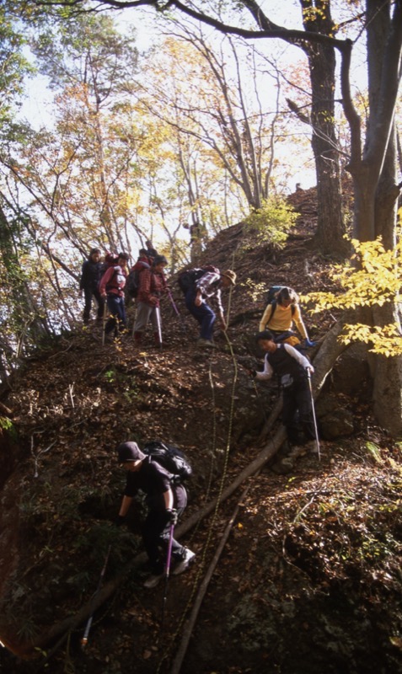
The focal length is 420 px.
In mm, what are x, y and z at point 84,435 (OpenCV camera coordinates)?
(-1781, 1516, 6465)

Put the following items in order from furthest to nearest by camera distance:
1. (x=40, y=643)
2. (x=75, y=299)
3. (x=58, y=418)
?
(x=75, y=299) > (x=58, y=418) > (x=40, y=643)

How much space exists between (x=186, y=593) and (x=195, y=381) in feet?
11.6

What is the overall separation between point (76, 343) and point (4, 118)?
26.1 feet

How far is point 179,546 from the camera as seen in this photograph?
4.99 m

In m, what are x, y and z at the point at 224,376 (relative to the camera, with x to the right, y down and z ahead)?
(0.43, 0.72, 7.75)

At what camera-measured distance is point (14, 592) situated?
481 centimetres

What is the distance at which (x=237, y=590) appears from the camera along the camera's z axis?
4633 mm

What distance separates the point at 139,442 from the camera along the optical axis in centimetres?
625

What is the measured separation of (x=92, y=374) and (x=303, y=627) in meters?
5.19

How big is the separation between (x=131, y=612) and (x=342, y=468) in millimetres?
3446

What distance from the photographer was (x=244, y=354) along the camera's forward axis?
28.8 feet

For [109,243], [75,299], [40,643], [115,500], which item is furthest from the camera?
[109,243]

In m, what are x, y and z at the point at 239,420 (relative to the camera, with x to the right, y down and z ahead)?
(0.65, 1.41, 7.10)

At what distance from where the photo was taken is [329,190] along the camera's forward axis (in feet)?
38.5

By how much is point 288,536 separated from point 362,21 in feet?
26.5

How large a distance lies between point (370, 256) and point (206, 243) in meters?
13.0

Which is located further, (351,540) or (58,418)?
(58,418)

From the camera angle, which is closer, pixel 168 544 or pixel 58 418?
pixel 168 544

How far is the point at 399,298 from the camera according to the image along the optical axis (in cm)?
637

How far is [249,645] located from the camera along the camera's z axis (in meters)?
4.14

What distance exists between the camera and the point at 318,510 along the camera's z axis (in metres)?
5.19

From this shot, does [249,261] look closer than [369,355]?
No
